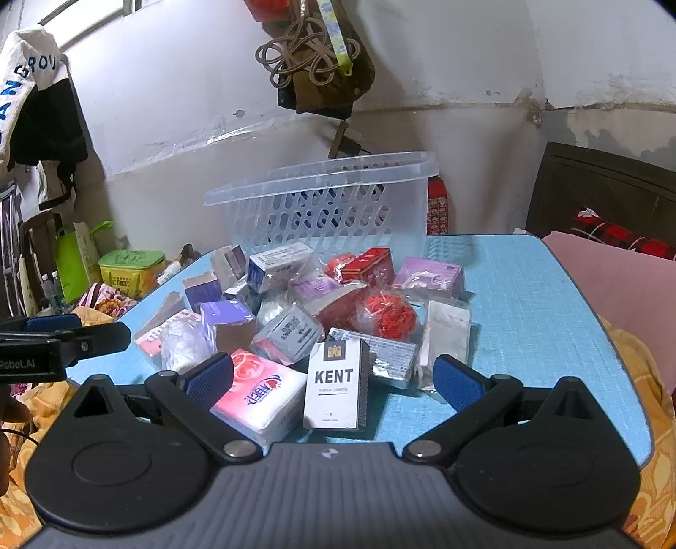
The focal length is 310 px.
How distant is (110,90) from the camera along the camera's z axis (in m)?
0.827

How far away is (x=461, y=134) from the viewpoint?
1.000 meters

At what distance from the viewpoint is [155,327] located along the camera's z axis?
0.942ft

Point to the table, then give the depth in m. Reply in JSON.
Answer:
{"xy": [528, 304], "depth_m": 0.261}

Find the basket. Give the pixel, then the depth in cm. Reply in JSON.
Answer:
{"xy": [330, 207], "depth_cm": 32.3}

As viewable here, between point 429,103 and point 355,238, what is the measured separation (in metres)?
0.906

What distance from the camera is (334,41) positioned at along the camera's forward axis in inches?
24.96

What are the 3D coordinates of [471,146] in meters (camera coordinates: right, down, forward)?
(0.508, -0.501, 1.019)

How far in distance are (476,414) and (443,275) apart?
0.221 m

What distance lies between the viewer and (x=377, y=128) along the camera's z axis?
992 millimetres

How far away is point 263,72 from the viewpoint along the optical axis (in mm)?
886

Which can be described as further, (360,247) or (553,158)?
(553,158)

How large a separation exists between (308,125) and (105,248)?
989 mm

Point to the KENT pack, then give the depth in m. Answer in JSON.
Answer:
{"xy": [336, 387], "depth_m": 0.180}

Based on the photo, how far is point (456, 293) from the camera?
10.60 inches

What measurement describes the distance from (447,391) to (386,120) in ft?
3.495

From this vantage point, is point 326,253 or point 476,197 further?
point 476,197

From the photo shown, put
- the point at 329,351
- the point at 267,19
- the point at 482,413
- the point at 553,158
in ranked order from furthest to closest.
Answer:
the point at 553,158 → the point at 267,19 → the point at 329,351 → the point at 482,413

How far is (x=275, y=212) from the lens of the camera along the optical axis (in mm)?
345

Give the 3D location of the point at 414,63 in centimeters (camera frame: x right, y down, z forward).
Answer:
(28.1, -76.6, 89.1)
